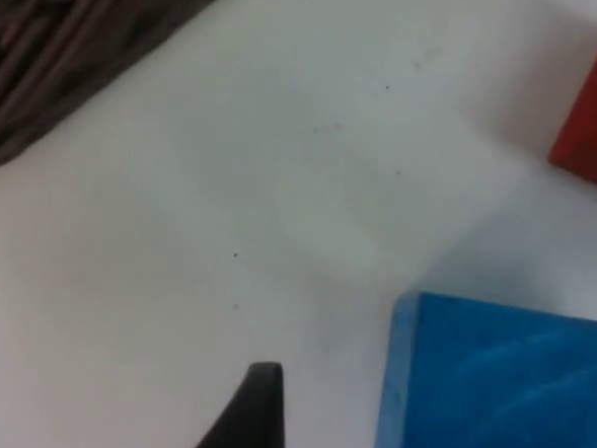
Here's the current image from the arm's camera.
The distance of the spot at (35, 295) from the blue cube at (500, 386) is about 13.5 cm.
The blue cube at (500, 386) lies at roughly 12.9 cm from the camera.
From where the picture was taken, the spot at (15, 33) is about 12.7 cm away.
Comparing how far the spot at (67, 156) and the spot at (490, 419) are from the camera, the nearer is the spot at (490, 419).
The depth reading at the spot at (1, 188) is 19.6 cm.
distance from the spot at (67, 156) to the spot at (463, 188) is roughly 12.3 cm
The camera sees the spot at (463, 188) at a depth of 18.8 cm.
